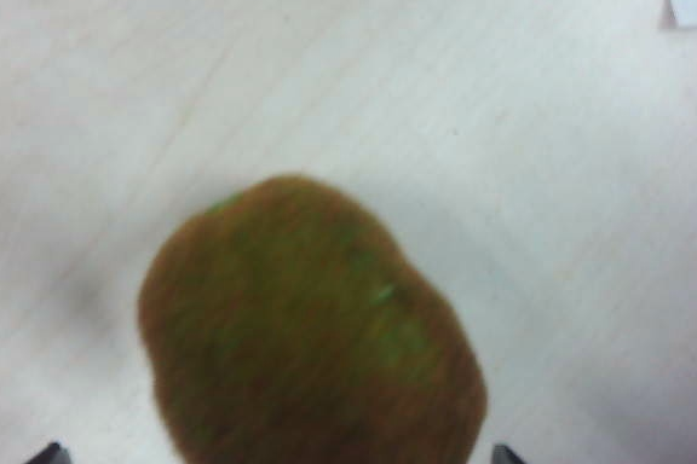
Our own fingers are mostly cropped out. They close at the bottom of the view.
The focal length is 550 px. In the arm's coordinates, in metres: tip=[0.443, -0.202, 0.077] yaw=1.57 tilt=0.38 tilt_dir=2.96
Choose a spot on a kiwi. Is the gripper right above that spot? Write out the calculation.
Kiwi: pixel (310, 347)
Where the gripper would land: (278, 429)
Gap right in the picture ≈ 0.006 m
Gap up in the picture ≈ 0.016 m
Picture right, in the arm's axes = (cos(yaw), sin(yaw)) = (cos(1.57), sin(1.57)) = (0.001, 1.000)
Picture up, in the arm's axes = (-sin(yaw), cos(yaw)) = (-1.000, 0.001)
Move = gap right × picture right + gap up × picture up = 0.006 × (0.001, 1.000) + 0.016 × (-1.000, 0.001) = (-0.016, 0.006) m
Target = tip + move = (0.443, -0.202) + (-0.016, 0.006) = (0.427, -0.196) m
Length of the move = √((-0.016)² + 0.006²) = 0.017 m
Lined up (within 0.02 m)? 0.017 < 0.02, so yes
